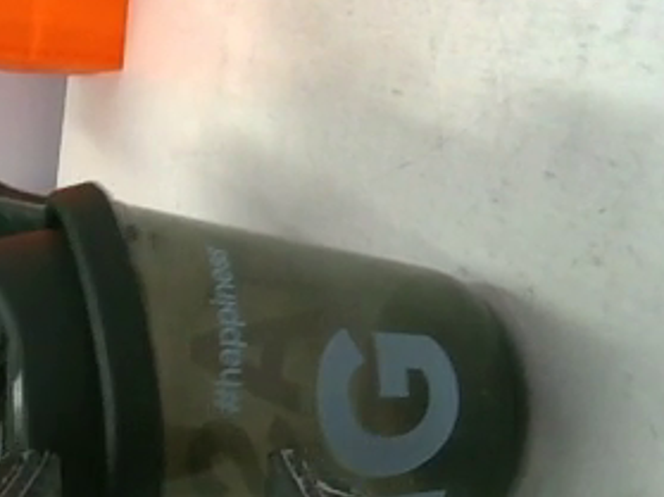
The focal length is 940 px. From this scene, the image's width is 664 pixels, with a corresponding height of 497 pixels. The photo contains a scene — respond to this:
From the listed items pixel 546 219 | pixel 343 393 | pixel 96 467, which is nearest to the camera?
pixel 96 467

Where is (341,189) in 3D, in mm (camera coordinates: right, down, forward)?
(2, -17, 288)

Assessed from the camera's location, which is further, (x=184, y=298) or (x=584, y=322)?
(x=584, y=322)

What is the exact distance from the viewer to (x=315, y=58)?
1.019ft

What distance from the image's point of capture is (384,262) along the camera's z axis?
0.214 m

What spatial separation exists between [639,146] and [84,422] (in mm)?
113

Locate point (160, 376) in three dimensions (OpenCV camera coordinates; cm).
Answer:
(-2.9, 2.2, 15.8)

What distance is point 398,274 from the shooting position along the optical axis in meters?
0.210

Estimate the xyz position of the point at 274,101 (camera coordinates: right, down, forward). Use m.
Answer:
(-0.021, -0.051, 0.335)

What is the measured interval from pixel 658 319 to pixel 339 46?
149 mm

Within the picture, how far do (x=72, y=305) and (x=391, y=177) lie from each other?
0.402 feet

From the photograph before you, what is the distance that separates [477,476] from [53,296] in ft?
0.313

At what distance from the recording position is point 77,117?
2.047 feet

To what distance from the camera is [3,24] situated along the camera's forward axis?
1.601ft

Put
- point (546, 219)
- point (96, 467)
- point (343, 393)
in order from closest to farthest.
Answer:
1. point (96, 467)
2. point (343, 393)
3. point (546, 219)

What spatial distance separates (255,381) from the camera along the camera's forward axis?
0.169 m

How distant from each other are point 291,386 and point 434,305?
0.045 m

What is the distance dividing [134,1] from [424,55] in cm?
29.8

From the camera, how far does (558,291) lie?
20.2 centimetres

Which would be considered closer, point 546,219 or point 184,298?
point 184,298

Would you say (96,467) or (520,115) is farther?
(520,115)

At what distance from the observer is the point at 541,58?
0.213 metres

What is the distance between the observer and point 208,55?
0.399m
